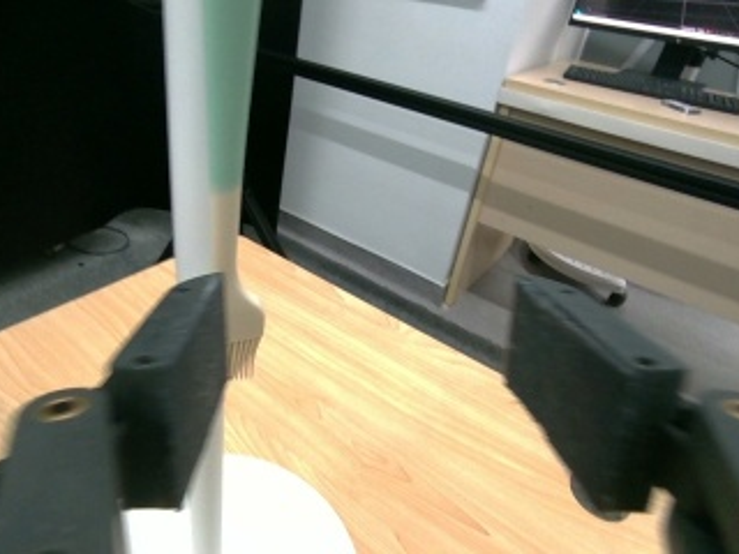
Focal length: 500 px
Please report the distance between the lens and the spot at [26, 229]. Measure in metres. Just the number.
1.404
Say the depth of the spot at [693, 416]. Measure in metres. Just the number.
0.069
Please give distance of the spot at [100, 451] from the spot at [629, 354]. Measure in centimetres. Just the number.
7.0
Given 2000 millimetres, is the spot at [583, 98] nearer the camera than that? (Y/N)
Y
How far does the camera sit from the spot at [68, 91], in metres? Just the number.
1.336
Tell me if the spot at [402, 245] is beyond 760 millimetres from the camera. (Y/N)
Y
